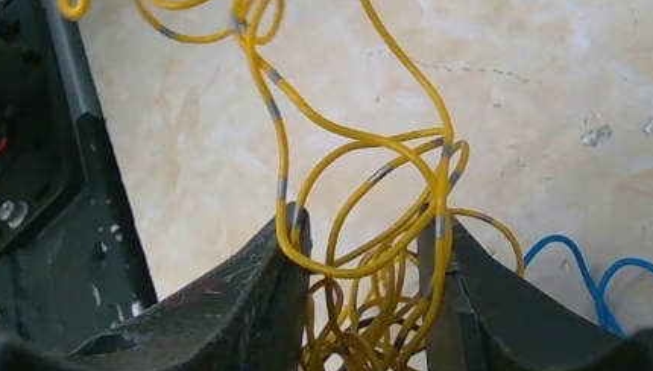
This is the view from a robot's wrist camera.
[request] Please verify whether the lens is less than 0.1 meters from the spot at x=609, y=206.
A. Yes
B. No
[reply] B
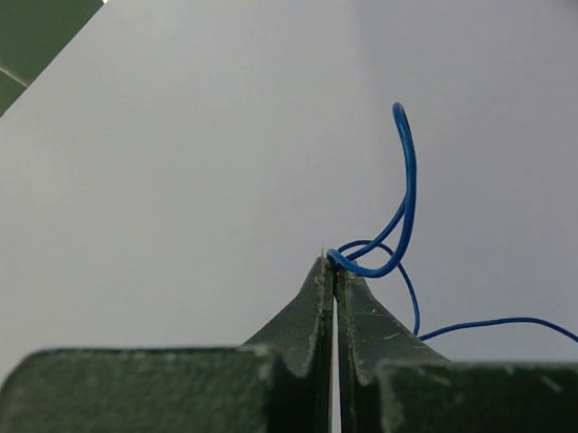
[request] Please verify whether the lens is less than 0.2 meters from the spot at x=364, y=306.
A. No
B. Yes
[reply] B
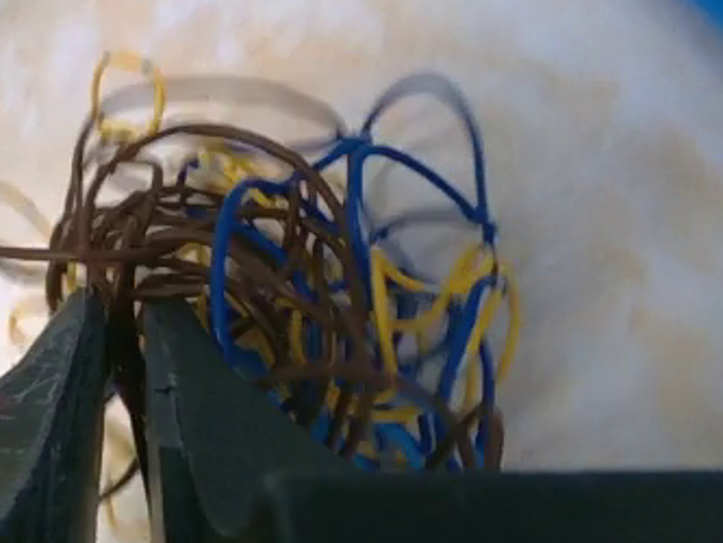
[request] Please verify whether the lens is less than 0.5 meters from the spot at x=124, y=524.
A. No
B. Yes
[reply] B
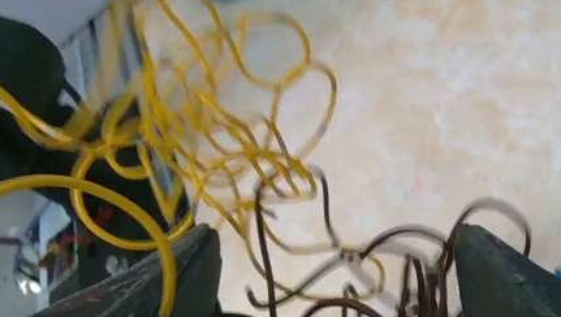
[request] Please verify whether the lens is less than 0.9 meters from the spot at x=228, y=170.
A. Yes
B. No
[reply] A
